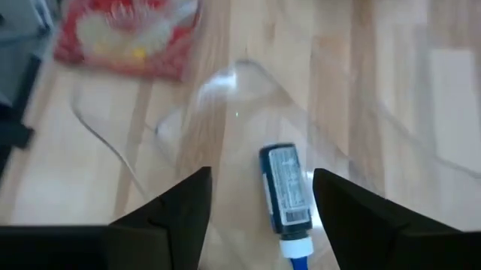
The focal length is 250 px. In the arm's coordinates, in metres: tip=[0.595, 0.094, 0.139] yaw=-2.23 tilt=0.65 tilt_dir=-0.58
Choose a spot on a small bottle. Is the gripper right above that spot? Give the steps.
Small bottle: pixel (285, 190)
Spot straight below the gripper: (260, 195)
Gap right in the image ≈ 0.020 m
Gap up in the image ≈ 0.002 m
Image right, in the arm's axes = (cos(yaw), sin(yaw)) = (cos(-2.23), sin(-2.23)) = (-0.612, -0.790)
Image up, in the arm's axes = (-sin(yaw), cos(yaw)) = (0.790, -0.612)
Move = gap right × image right + gap up × image up = 0.020 × (-0.612, -0.790) + 0.002 × (0.790, -0.612) = (-0.011, -0.017) m
Target = tip + move = (0.595, 0.094) + (-0.011, -0.017) = (0.584, 0.077) m
Distance to move = √((-0.011)² + (-0.017)²) = 0.02025 m
Lined up (within 0.02 m)? 0.02025 ≥ 0.02, so no
